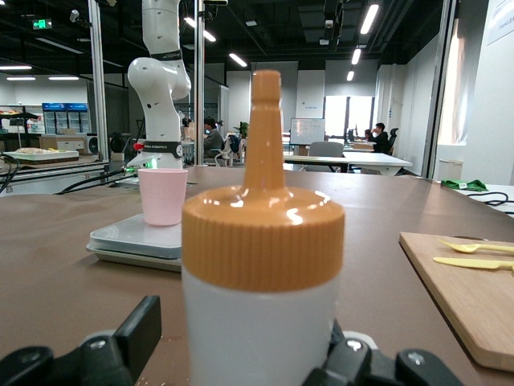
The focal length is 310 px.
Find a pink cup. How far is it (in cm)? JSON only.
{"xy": [161, 185], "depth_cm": 45.2}
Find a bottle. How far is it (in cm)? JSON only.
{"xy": [263, 240], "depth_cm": 8.2}
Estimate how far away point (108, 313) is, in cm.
31.0
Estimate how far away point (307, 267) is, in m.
0.085
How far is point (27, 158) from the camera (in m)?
1.547
